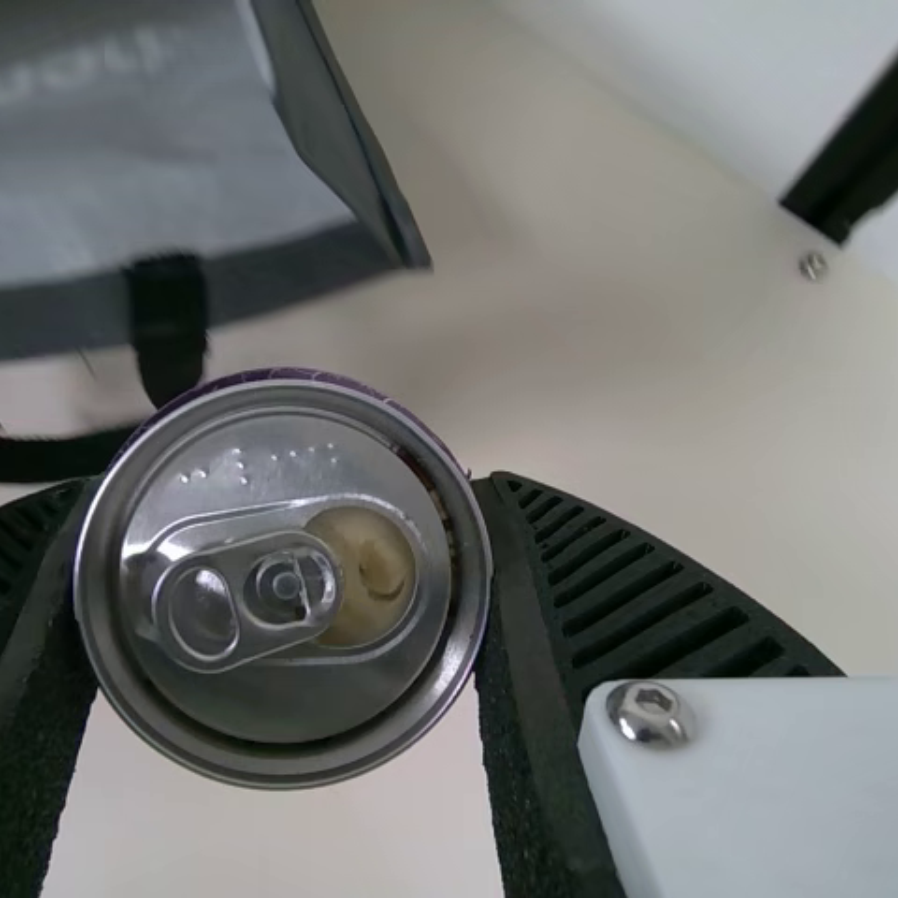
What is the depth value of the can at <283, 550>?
94 millimetres
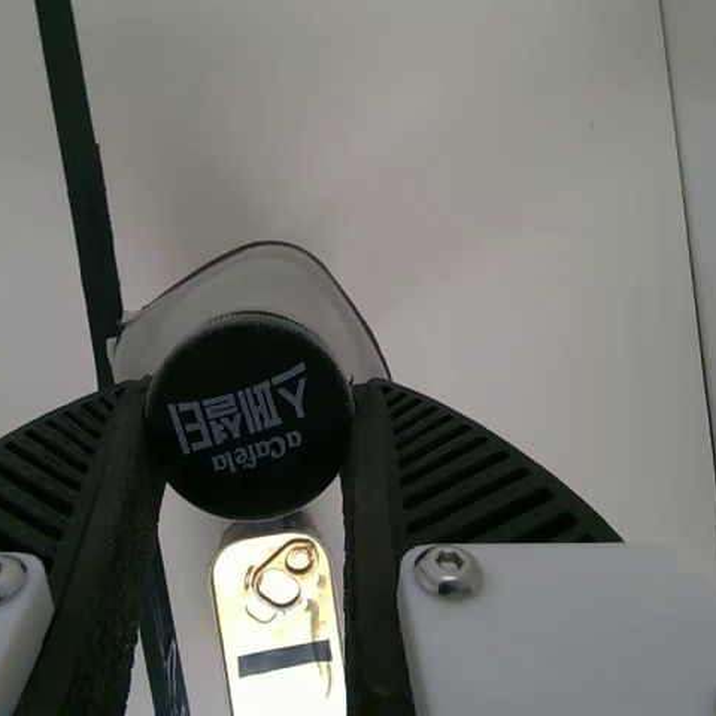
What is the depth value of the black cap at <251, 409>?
109 millimetres
